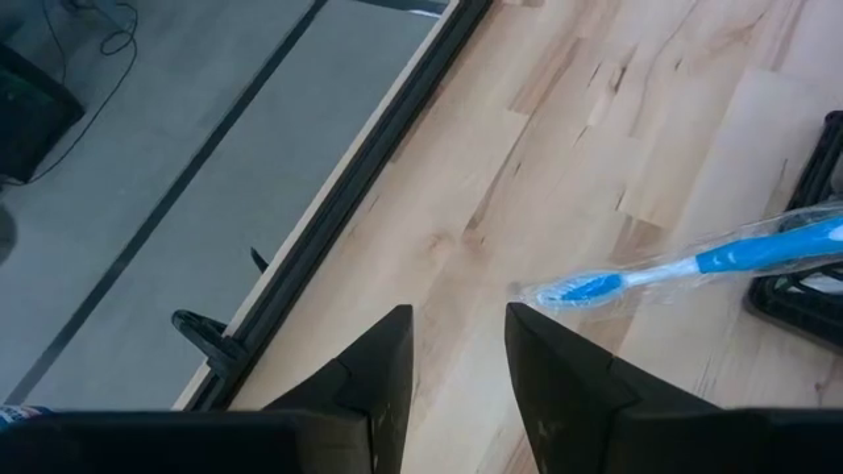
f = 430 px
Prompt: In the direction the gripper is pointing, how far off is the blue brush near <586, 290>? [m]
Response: 0.04

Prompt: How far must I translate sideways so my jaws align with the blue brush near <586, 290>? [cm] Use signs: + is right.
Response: +5

